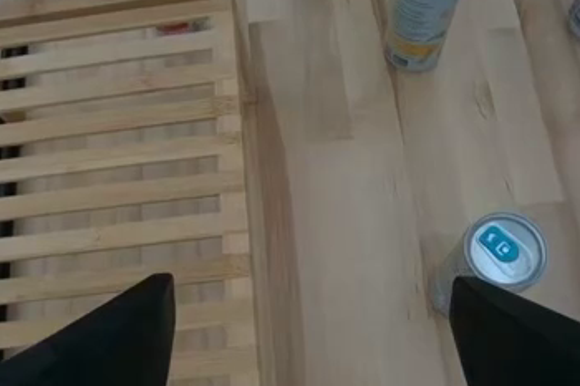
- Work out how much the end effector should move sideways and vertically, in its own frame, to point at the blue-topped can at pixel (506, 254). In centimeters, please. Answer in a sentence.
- The gripper should go 13.3 centimetres right and 8.5 centimetres down.
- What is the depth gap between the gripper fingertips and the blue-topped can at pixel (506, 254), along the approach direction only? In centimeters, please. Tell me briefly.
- 21.4 centimetres ahead.
